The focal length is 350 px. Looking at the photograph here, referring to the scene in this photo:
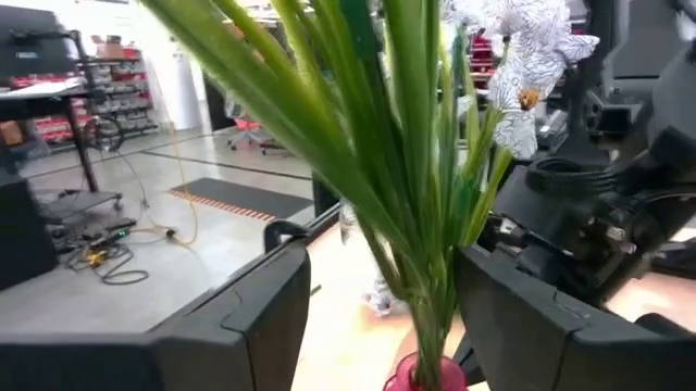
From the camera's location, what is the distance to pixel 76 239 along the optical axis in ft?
7.924

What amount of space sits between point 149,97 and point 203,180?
2752mm

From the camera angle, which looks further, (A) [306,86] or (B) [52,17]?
(B) [52,17]

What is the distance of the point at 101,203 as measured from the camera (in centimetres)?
276.2

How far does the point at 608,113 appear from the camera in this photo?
236 mm

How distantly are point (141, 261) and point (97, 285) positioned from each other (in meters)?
0.272

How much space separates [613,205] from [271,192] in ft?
10.195

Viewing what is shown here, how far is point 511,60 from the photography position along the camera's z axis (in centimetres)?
12.4

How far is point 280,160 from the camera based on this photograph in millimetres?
4130

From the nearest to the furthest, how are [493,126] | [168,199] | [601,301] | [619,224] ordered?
[493,126]
[619,224]
[601,301]
[168,199]

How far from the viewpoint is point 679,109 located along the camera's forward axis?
0.561 ft

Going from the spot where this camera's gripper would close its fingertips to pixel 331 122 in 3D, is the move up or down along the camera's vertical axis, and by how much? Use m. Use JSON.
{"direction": "up", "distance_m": 0.036}

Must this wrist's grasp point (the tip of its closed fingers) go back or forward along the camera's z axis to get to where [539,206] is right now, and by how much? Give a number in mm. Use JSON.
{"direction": "forward", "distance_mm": 78}

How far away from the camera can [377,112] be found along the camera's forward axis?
3.24 inches

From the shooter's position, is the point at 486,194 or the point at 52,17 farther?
the point at 52,17

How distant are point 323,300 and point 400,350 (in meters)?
0.121

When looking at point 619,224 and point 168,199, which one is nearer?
point 619,224

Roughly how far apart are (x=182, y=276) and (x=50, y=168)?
2819 millimetres

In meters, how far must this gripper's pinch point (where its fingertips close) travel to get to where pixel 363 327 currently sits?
0.313

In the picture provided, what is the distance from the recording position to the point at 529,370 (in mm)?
69

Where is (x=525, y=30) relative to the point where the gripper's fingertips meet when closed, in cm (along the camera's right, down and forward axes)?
(5.2, -7.9, 1.5)

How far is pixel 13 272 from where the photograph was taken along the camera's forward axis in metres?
1.926

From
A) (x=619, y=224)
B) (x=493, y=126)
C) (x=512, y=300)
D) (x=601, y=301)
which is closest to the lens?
(x=512, y=300)

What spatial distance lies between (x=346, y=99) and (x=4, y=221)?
2.553 metres

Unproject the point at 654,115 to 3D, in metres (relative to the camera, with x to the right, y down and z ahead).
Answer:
(0.158, -0.043, 0.182)

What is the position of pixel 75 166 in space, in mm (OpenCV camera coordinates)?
(-2940, -341, 3719)

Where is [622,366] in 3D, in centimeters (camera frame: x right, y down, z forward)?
(3.8, 2.3, 4.8)
